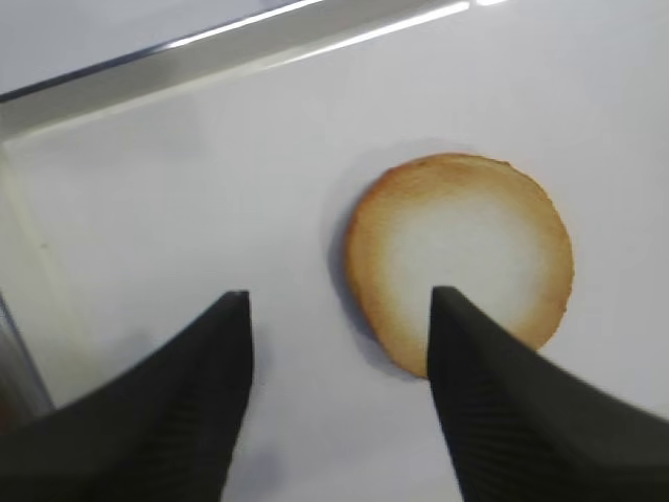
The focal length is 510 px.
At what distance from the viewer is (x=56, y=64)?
0.205 m

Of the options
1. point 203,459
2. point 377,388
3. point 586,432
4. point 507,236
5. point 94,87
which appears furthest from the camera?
point 377,388

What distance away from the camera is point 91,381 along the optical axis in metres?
0.218

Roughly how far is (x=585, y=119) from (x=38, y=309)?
0.241 meters

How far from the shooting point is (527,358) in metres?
0.085

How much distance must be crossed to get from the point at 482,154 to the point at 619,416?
0.169 metres

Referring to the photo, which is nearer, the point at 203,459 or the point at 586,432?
the point at 586,432

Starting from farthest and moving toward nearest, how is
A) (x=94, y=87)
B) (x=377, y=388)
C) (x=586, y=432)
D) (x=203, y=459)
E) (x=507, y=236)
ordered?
1. (x=377, y=388)
2. (x=507, y=236)
3. (x=94, y=87)
4. (x=203, y=459)
5. (x=586, y=432)

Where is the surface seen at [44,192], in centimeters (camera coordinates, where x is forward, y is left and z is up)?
(21.1, 11.9, 1.4)

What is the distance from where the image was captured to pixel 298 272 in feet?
0.735

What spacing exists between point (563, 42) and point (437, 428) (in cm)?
18.0

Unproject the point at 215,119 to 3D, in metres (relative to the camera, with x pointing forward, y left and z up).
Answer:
(0.212, 0.049, 0.044)

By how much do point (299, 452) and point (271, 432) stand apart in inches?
0.65

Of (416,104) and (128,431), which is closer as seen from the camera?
(128,431)

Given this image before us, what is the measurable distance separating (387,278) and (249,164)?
0.075 meters

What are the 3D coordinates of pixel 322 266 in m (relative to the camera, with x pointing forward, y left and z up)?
(0.225, 0.006, -0.017)

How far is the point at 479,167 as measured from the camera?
0.207 meters

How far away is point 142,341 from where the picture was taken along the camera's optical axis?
223 mm

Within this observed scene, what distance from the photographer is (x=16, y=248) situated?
20.4 centimetres

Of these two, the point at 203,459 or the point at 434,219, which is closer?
the point at 203,459

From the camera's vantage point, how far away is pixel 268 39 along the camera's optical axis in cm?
19.9

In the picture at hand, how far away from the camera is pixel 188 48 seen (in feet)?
0.617

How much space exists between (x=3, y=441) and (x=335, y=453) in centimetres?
19.9
